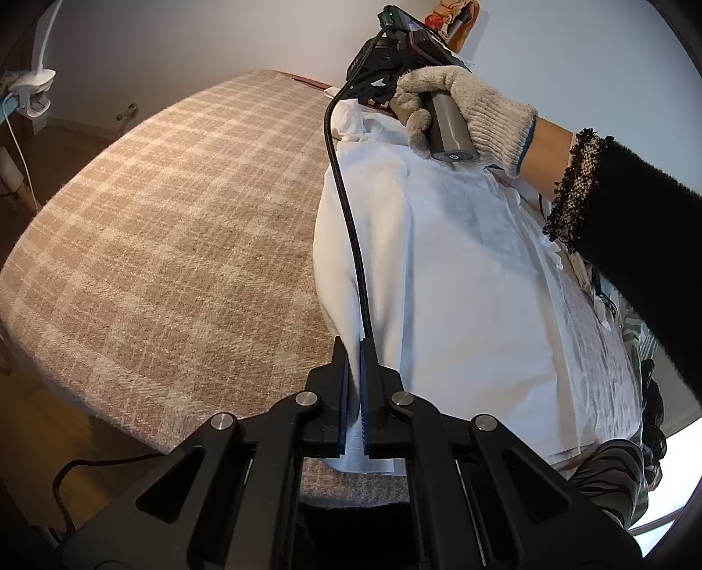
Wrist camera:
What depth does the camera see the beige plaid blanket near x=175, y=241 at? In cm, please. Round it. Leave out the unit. 15
